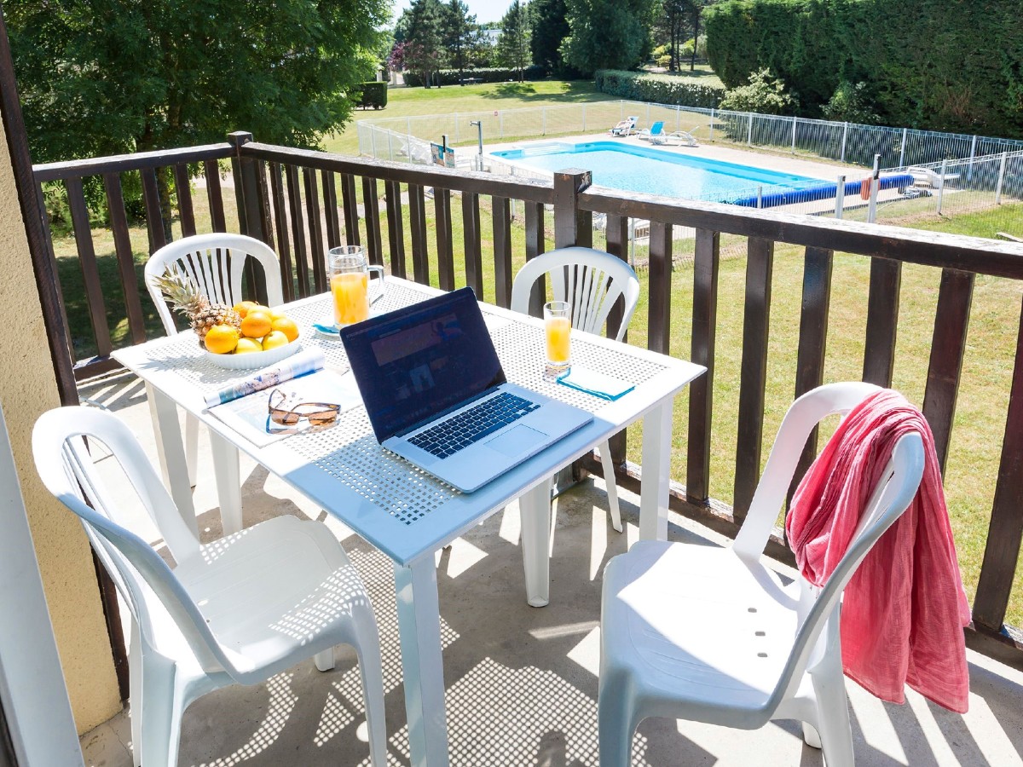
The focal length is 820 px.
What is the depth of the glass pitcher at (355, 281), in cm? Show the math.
Edge pixels: (354, 245), (354, 324)
Physical size ~ 21.9 cm
Size in pixels = 324 - 245 = 79 px
Depth = focal length * physical size / size in pixels = 820 * 21.9 / 79 = 227.3 cm
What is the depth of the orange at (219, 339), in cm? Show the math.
Edge pixels: (204, 339), (239, 338)
Physical size ~ 8.8 cm
Size in pixels = sqrt((239 - 204)**2 + (339 - 338)**2) = 35 px
Depth = focal length * physical size / size in pixels = 820 * 8.8 / 35 = 206.2 cm
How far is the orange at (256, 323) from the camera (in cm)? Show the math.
Edge pixels: (240, 323), (272, 323)
Physical size ~ 8.2 cm
Size in pixels = 272 - 240 = 32 px
Depth = focal length * physical size / size in pixels = 820 * 8.2 / 32 = 210.1 cm
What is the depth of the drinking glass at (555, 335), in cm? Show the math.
Edge pixels: (556, 301), (558, 376)
Physical size ~ 18.7 cm
Size in pixels = sqrt((558 - 556)**2 + (376 - 301)**2) = 75 px
Depth = focal length * physical size / size in pixels = 820 * 18.7 / 75 = 204.5 cm
